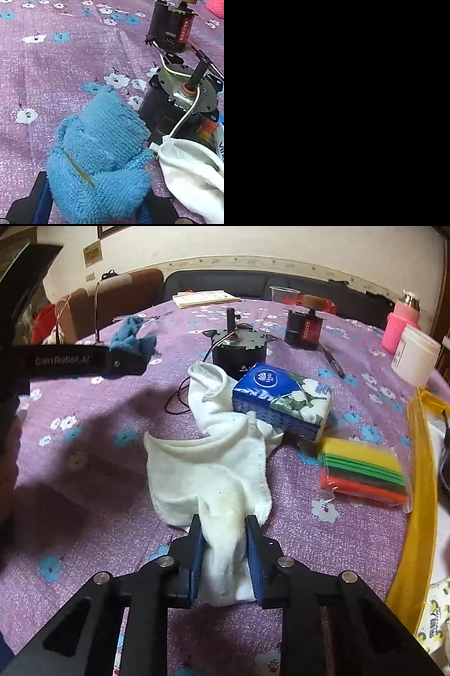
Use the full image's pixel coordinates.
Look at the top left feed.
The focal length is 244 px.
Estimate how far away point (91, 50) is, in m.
0.276
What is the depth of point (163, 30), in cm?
29.8
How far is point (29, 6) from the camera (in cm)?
34.9
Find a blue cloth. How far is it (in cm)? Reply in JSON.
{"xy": [100, 161], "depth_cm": 9.4}
